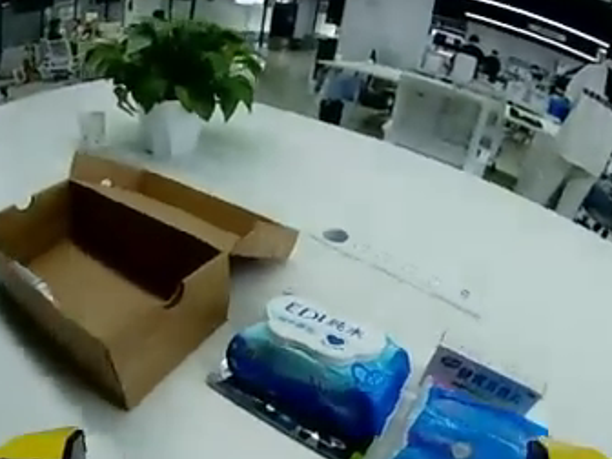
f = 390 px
Is the pixel column number of the potted plant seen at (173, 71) lower than that of the image's centre column?
a: yes
b: no
=> a
Which side edge of the image, right or left, would the potted plant reach if pushed sideways along the longest route out?
a: left
b: right
=> b
